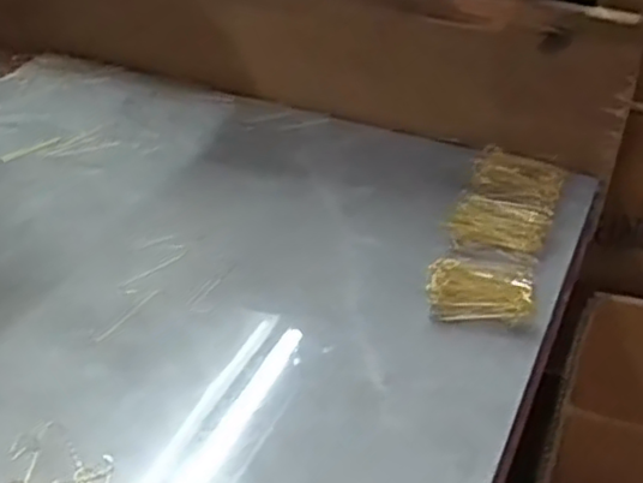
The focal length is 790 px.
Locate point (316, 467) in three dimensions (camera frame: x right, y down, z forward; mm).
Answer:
(-3, 132, 463)

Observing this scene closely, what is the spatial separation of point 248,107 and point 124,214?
0.652ft

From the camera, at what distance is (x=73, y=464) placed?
47.2 centimetres

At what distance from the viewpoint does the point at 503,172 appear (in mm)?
666

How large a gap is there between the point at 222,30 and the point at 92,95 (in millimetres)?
154

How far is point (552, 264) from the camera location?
57.6 centimetres

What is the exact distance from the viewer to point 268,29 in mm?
741

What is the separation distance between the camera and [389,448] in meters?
0.472

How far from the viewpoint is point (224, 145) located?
0.728 m

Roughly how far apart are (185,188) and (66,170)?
0.386ft

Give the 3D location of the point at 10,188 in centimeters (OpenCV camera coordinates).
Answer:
(-26.9, -4.6, 69.1)

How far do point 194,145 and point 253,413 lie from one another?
31.8cm

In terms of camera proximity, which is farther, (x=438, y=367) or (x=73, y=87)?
(x=73, y=87)

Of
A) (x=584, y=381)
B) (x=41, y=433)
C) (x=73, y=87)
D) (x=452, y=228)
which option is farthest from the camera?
(x=73, y=87)

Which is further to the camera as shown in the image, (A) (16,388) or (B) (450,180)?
(B) (450,180)

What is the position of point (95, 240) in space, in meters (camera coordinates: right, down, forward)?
(-0.178, 0.000, 0.628)

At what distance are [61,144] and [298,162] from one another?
0.224 m

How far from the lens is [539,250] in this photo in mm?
590

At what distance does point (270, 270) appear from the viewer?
0.598 meters

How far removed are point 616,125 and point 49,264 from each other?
1.528 ft

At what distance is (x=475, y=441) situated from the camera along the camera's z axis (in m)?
0.481

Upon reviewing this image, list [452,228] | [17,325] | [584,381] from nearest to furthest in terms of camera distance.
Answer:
1. [17,325]
2. [452,228]
3. [584,381]

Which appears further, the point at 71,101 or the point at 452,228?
the point at 71,101
